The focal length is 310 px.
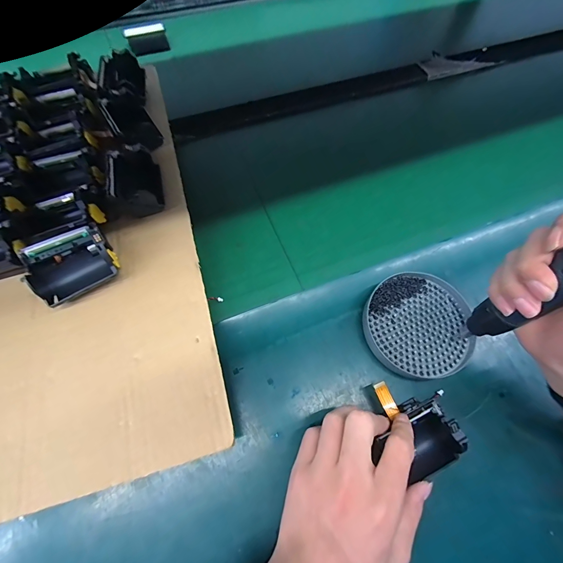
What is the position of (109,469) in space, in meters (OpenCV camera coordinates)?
(-0.127, 0.139, 0.232)

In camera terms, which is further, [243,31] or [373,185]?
[243,31]

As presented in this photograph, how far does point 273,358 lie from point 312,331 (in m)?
0.051

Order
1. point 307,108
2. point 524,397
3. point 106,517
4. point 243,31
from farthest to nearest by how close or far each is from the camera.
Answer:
1. point 243,31
2. point 307,108
3. point 524,397
4. point 106,517

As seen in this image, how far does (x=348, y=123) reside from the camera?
60.6 centimetres

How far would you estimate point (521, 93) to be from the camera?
59.6cm

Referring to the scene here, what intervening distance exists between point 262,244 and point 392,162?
0.408m

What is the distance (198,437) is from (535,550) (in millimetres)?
320

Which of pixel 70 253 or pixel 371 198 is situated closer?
pixel 70 253

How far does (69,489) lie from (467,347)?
375 millimetres

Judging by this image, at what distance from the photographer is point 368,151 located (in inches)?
25.13

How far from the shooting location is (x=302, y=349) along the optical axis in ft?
1.087

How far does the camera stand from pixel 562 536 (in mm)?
284

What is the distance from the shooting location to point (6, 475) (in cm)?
23.2

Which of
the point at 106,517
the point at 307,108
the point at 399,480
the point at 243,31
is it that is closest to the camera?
the point at 399,480

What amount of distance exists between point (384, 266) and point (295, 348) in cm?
14.8

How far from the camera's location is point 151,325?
0.288 m

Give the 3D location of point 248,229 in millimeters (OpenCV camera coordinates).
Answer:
(-44, -69, 412)

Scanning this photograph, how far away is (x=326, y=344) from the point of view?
0.335 metres

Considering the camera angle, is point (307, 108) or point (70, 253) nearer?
point (70, 253)

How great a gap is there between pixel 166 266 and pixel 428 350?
11.26 inches

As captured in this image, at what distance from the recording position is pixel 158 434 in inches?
9.69

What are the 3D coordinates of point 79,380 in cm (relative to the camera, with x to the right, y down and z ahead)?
(-16.9, 8.2, 26.1)
